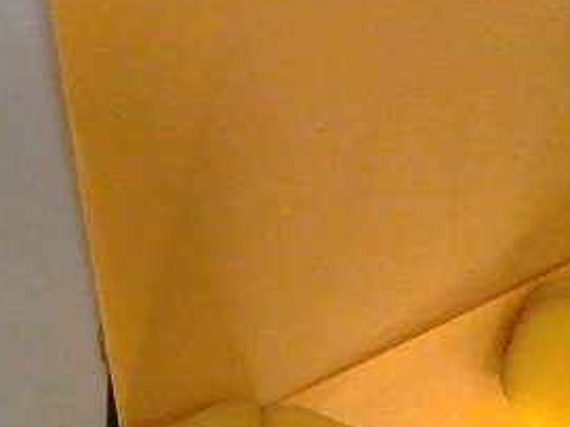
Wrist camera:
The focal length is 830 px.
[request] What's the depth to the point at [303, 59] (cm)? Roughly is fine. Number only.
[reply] 9
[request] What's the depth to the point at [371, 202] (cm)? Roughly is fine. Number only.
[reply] 10
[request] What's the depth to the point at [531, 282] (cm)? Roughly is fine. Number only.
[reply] 12
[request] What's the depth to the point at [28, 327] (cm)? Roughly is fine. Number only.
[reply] 8
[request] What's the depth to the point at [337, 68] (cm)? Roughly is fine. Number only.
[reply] 9
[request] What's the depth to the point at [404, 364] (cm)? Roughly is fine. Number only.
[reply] 11
